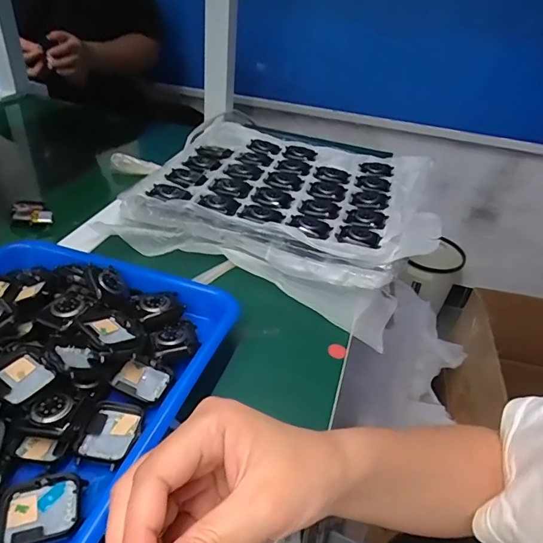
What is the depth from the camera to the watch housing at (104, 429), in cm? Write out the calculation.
Edges: (128, 403), (94, 459)
True span across the view ~ 4.3 cm
Span in pixels = sqrt((128 - 94)**2 + (459 - 403)**2) = 66 px
Focal length ~ 440 px
Depth = focal length * true span / span in pixels = 440 * 4.3 / 66 = 28.7 cm
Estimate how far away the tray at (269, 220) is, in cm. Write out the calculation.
Edges: (121, 193), (395, 307)
True span across the view ~ 35.4 cm
Span in pixels = sqrt((395 - 121)**2 + (307 - 193)**2) = 297 px
Depth = focal length * true span / span in pixels = 440 * 35.4 / 297 = 52.4 cm
